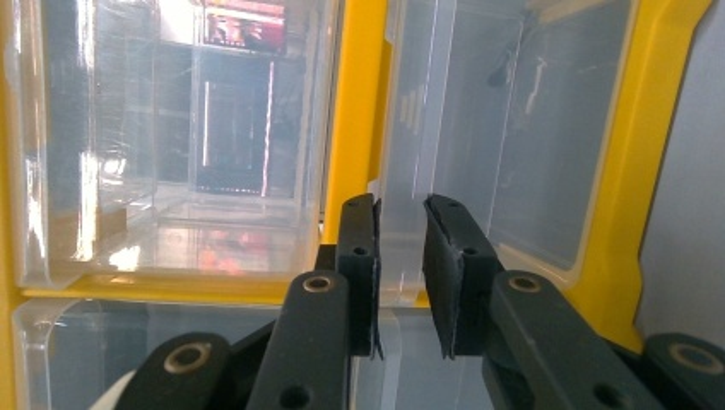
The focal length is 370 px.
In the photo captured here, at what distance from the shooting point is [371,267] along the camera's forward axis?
73mm

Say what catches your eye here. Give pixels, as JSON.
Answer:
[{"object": "bottom drawer", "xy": [513, 128]}]

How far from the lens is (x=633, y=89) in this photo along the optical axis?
121 mm

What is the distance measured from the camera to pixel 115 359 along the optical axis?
108mm

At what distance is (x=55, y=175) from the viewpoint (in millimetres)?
101

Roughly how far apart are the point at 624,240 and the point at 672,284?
0.071 feet

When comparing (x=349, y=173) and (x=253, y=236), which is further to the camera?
(x=253, y=236)

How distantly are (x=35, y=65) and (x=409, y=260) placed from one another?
108mm

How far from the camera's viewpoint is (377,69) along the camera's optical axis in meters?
0.100

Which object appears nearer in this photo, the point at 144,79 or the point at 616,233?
the point at 616,233

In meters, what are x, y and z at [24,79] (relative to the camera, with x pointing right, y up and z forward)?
(-0.085, 0.032, 0.092)

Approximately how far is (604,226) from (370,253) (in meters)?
0.100

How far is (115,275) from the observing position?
110 mm

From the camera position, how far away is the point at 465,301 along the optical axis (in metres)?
0.076

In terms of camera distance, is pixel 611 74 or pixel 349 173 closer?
pixel 349 173

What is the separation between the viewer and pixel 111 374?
4.13 inches

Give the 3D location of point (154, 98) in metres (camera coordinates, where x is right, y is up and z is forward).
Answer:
(-0.087, 0.045, 0.154)

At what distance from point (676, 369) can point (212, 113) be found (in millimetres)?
170
